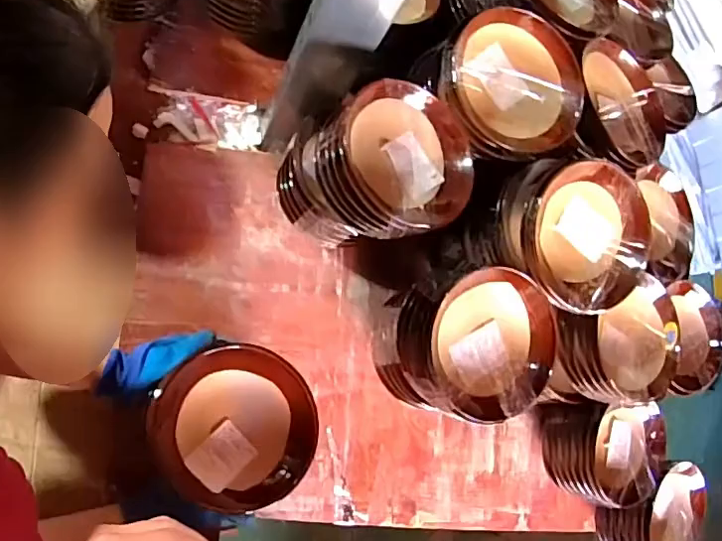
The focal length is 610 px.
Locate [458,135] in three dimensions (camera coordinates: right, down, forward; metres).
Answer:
(0.117, -0.155, 0.687)

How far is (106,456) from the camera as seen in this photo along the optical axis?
0.69 metres

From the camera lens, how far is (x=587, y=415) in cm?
84.2

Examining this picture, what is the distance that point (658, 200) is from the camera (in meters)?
0.80

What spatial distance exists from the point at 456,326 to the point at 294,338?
25.3 cm

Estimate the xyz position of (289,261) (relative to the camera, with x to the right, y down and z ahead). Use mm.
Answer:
(-99, -13, 848)

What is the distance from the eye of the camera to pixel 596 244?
677mm

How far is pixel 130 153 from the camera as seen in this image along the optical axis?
0.84 metres

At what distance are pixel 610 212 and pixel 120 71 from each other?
28.14 inches

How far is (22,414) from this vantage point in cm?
70.7

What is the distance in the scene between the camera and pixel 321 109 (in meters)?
0.77

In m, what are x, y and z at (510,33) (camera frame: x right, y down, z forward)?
(0.191, -0.280, 0.675)

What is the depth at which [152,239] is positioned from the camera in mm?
791

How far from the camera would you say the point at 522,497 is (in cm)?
91.9
